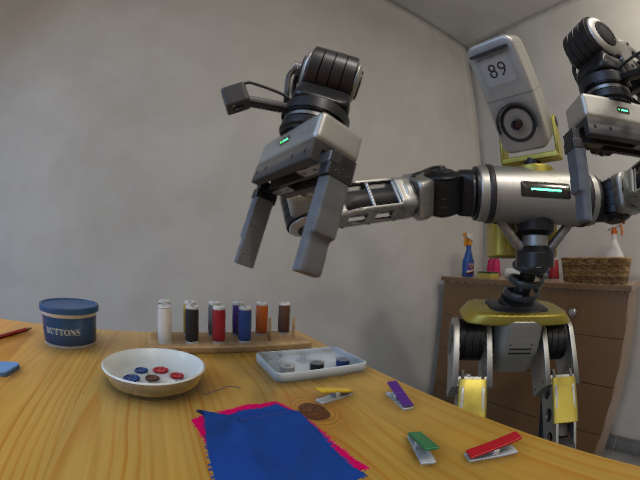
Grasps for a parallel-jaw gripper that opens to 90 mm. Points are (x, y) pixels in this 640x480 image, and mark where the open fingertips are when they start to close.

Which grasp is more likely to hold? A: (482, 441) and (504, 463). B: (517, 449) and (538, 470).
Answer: A

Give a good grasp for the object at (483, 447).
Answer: [[484, 441], [501, 462]]

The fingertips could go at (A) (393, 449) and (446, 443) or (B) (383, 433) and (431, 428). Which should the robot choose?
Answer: A

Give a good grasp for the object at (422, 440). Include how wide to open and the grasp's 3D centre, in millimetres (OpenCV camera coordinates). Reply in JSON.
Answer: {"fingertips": [[400, 448], [440, 444]], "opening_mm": 33, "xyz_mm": [79, 163, 204]}

